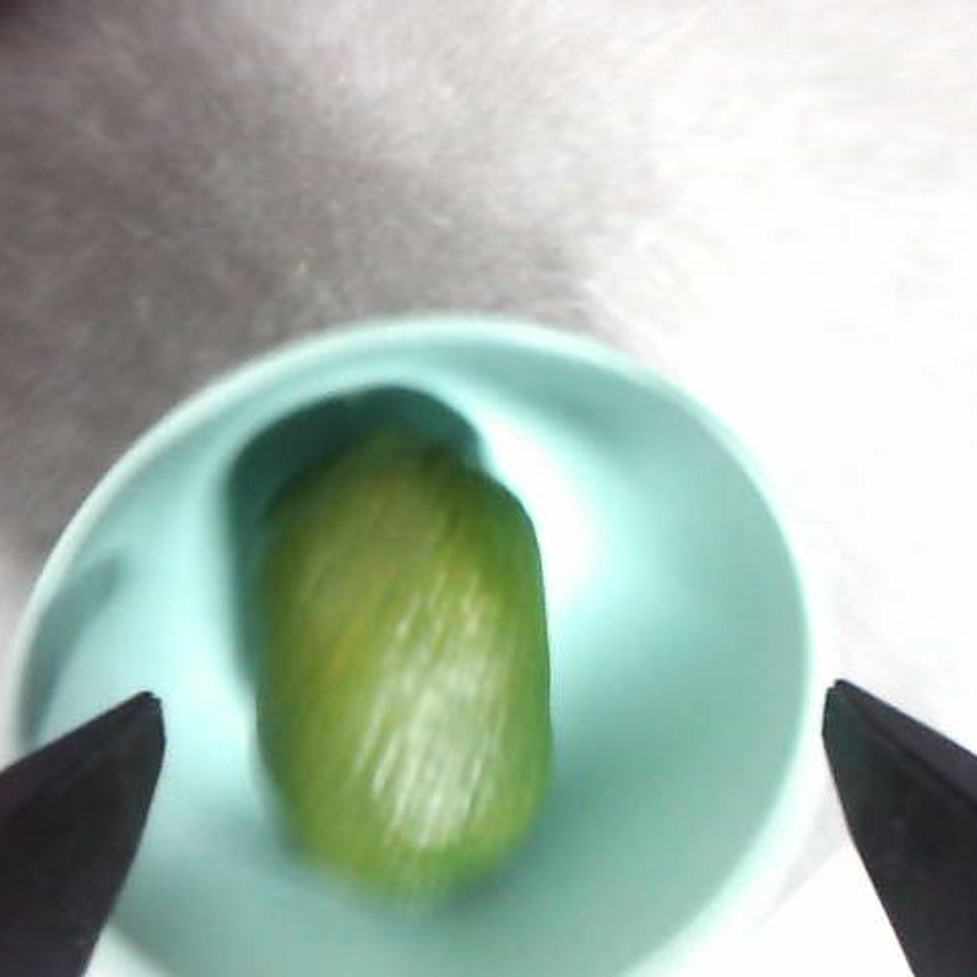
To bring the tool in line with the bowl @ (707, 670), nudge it right.
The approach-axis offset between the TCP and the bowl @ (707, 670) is 4 cm.
